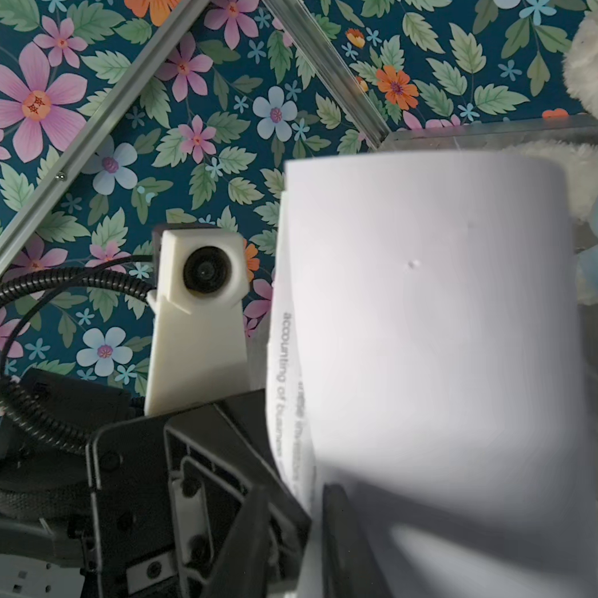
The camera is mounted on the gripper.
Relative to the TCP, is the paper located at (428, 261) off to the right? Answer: Yes
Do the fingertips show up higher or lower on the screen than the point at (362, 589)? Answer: Higher
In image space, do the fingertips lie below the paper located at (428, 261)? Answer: Yes
